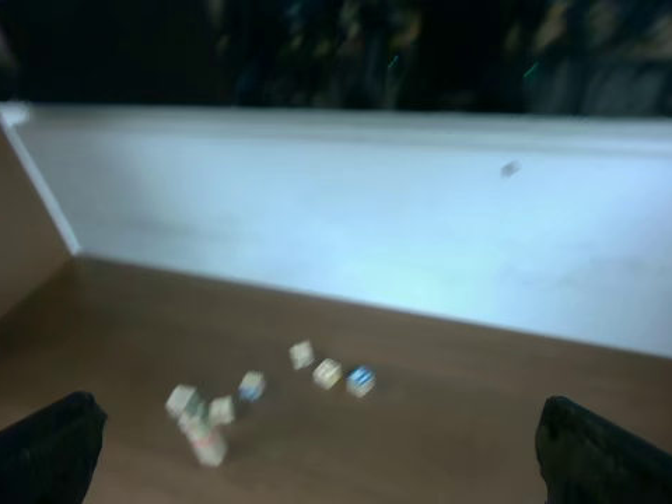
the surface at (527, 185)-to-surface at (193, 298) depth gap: 12.3 inches.
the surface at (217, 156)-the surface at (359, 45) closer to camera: The surface at (359, 45).
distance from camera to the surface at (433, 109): 28.1 inches.
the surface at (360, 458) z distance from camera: 27.1 inches.
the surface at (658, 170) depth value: 24.6 inches.
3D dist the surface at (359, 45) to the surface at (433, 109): 5.9 inches.
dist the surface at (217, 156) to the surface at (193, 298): 13.4 inches.
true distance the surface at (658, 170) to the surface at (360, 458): 23.0 inches.
